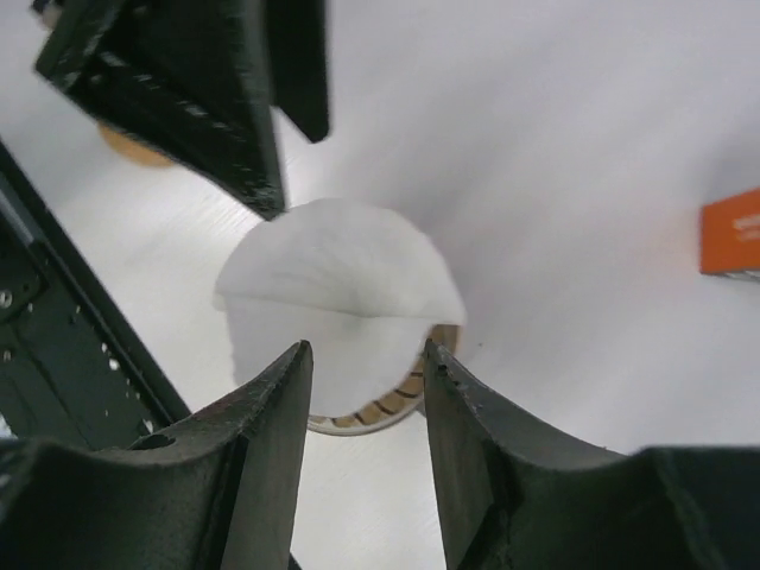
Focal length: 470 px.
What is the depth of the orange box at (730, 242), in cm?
33.3
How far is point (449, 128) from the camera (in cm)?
40.0
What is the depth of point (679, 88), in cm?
38.1
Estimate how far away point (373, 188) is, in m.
0.403
